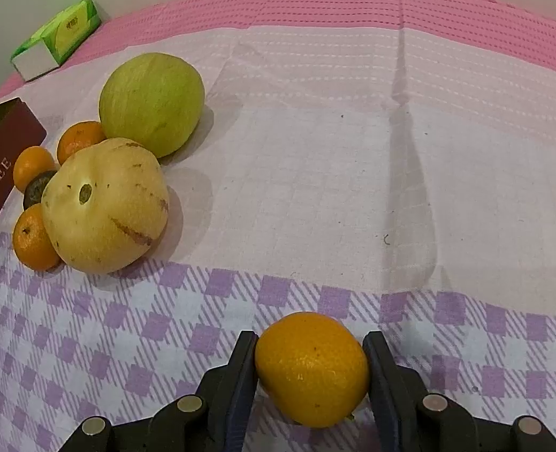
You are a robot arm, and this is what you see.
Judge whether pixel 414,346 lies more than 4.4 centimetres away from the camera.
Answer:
Yes.
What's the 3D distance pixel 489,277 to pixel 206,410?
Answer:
Approximately 12.4 centimetres.
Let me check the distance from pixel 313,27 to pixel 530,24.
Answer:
Approximately 26.0 centimetres.
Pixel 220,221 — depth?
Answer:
Approximately 16.1 centimetres.
